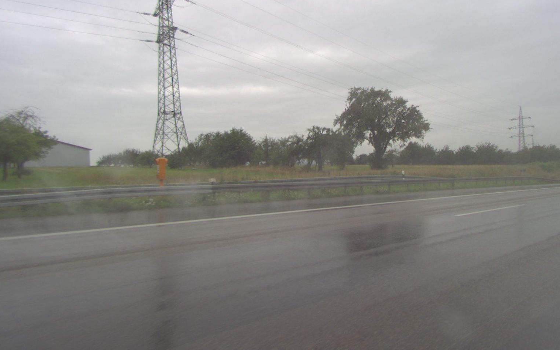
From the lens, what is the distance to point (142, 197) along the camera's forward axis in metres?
13.8

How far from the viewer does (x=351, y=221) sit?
31.1ft

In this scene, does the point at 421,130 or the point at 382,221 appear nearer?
the point at 382,221

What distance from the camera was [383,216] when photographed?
10761 mm

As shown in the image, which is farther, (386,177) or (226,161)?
(226,161)

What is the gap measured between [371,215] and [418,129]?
158ft

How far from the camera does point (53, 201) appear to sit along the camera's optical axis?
11.7 metres

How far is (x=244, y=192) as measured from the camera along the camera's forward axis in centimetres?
1910

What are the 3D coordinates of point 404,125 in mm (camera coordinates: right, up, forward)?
(19279, 7271, 55144)

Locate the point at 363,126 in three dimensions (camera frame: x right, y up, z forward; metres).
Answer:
(12.78, 7.15, 54.99)

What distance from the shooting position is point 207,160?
68362 millimetres

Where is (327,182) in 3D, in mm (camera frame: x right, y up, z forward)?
(2500, -391, 18949)

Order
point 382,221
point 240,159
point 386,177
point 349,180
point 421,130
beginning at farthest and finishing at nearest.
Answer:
1. point 240,159
2. point 421,130
3. point 386,177
4. point 349,180
5. point 382,221

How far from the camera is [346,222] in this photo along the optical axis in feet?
31.3

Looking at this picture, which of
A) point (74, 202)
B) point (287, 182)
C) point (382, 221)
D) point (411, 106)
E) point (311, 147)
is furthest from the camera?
point (411, 106)

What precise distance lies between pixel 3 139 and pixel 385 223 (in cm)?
3045

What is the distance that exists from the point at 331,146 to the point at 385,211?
97.0 ft

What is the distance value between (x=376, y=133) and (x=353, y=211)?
4915cm

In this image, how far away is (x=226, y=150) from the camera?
64.9 m

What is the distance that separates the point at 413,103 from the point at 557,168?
2345cm

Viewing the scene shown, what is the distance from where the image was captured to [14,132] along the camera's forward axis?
28.6m

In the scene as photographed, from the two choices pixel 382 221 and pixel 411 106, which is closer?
pixel 382 221

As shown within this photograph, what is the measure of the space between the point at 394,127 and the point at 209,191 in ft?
160
